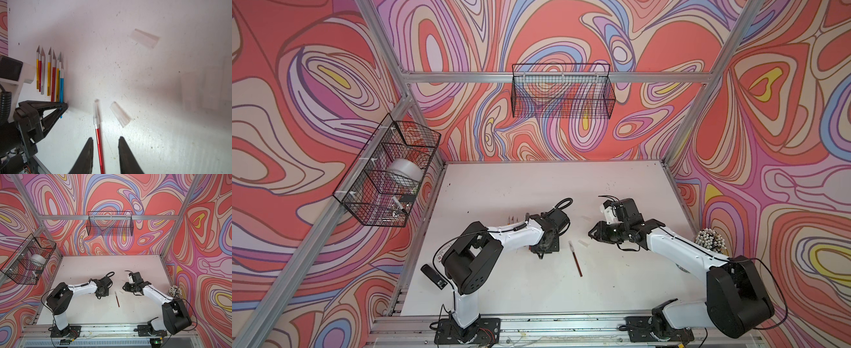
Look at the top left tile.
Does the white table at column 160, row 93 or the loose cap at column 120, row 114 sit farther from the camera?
loose cap
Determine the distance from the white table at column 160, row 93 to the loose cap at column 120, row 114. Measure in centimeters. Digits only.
7.1
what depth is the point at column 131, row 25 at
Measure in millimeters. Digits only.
162
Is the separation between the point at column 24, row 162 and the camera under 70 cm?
Yep
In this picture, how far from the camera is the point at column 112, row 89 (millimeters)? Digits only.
183
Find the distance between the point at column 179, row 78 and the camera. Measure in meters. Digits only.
0.136
